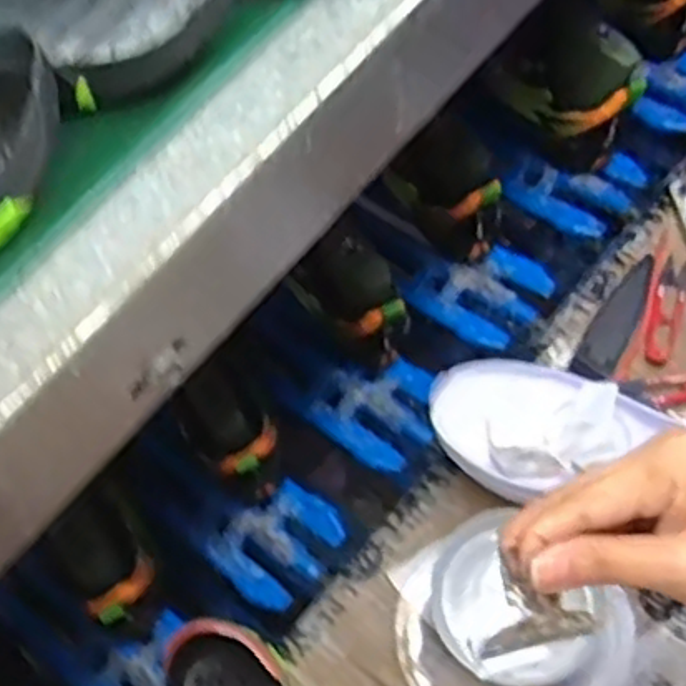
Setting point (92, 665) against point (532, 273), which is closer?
point (92, 665)

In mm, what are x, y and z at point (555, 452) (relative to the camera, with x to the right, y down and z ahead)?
(143, 75, 634)

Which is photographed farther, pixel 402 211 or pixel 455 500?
pixel 402 211

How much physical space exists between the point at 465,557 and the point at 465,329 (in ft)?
0.796

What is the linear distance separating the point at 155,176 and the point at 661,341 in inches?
18.56

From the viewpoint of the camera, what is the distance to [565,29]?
77.5 cm

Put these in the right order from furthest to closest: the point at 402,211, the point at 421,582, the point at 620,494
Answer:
the point at 402,211 → the point at 421,582 → the point at 620,494

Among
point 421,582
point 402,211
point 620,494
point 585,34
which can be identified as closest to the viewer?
point 620,494

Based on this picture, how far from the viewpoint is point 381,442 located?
2.464 feet

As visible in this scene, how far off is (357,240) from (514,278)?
171 mm

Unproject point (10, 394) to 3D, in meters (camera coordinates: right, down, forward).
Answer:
(-0.119, 0.019, 0.334)

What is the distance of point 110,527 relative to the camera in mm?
666

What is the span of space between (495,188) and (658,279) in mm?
148

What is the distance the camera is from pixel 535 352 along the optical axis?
2.434ft

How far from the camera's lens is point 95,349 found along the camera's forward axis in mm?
354

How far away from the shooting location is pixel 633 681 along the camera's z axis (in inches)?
24.14

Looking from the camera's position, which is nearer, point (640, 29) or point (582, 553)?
point (582, 553)

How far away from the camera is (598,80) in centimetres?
78.9

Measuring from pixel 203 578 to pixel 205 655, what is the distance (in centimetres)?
9.0

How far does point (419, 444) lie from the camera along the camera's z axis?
0.743 meters

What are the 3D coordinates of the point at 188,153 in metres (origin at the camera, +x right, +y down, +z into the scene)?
(-0.062, -0.075, 0.381)

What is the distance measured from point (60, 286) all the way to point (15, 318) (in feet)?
0.067

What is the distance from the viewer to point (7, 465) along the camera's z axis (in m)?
0.342
